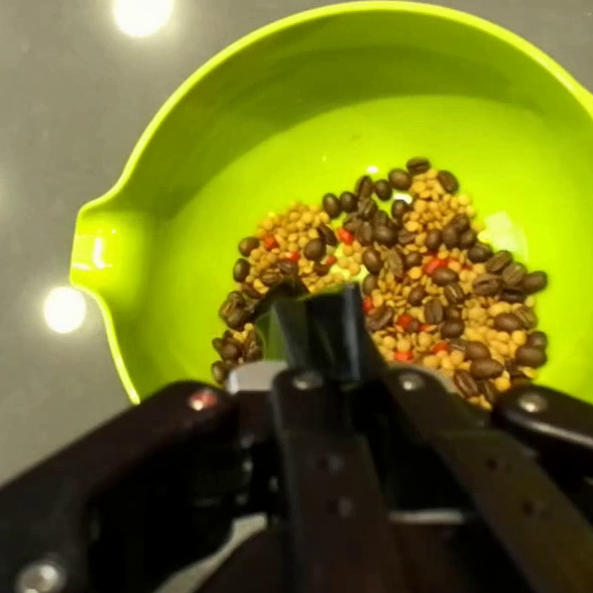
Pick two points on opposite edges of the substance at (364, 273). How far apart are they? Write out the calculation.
True size ≈ 13.1 cm
Edges: (236, 261), (539, 291)
Size in the image = √((539 − 236)² + (291 − 261)²) = 304 px
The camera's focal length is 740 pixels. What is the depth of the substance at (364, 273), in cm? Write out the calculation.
Distance from the camera = focal length × true size ÷ size in the image = 740 × 13.1 ÷ 304 = 31.9 cm
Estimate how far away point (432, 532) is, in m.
0.095
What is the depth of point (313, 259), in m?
0.335
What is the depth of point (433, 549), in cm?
9.1
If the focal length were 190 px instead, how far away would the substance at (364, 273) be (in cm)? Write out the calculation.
Distance from the camera = focal length × true size ÷ size in the image = 190 × 13.1 ÷ 304 = 8.2 cm
